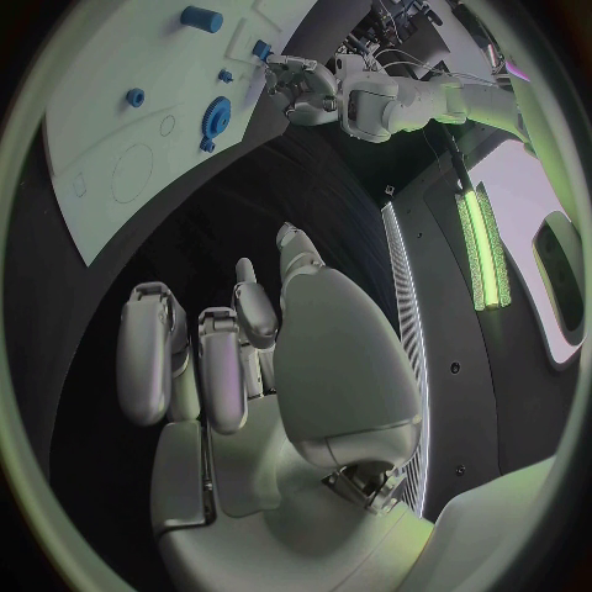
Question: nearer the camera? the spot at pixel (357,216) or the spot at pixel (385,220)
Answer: the spot at pixel (357,216)

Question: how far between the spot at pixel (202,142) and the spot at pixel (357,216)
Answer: 1.69 m

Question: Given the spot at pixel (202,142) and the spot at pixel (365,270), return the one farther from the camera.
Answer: the spot at pixel (365,270)

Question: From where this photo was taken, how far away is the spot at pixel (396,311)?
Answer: 1.43 m

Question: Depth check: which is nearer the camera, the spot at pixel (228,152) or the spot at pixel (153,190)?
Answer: the spot at pixel (153,190)

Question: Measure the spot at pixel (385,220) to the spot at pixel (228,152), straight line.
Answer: 2.60 m

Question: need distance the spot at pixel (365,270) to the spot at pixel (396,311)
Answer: 0.53 m

